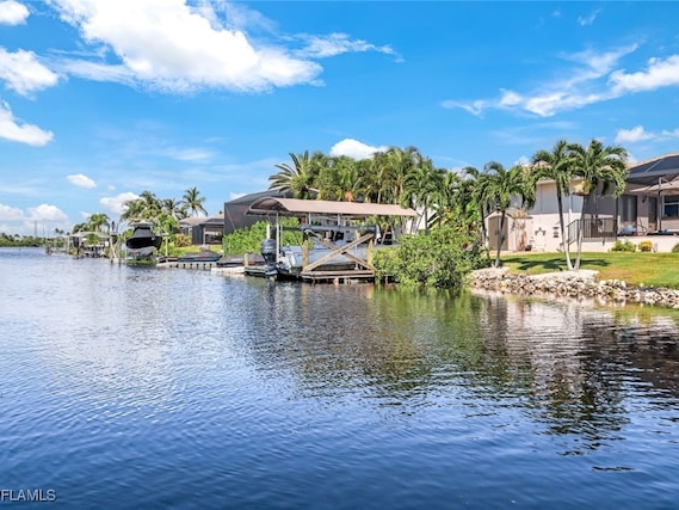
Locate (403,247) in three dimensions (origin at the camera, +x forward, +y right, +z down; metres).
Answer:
(42.06, 4.36, -0.48)

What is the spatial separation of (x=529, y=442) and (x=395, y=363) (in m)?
5.89

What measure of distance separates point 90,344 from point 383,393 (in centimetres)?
984

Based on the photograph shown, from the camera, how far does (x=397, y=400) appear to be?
11.9 m

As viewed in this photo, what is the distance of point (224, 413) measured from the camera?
11.1m

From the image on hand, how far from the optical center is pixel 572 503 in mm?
7495

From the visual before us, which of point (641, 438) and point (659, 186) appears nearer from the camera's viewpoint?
point (641, 438)

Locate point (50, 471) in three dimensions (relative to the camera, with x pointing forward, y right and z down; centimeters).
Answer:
(848, -388, 290)

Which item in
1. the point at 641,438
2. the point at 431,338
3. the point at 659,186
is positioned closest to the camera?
the point at 641,438

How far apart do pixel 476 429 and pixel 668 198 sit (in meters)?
43.9

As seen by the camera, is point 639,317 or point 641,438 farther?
point 639,317

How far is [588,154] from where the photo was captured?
34.9 meters

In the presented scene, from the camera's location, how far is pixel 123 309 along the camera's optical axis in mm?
27268

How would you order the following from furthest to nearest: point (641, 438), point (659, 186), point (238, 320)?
point (659, 186) > point (238, 320) > point (641, 438)

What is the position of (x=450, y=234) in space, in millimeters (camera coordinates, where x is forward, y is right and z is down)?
(41508, 7427, -1357)

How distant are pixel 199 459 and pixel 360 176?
193ft

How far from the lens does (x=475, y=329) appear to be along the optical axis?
69.1ft

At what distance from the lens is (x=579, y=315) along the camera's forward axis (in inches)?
969

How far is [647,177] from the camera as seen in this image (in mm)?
49683

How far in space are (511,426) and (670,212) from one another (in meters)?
43.1

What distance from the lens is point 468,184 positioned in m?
43.2

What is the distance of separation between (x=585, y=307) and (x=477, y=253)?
16.0 metres
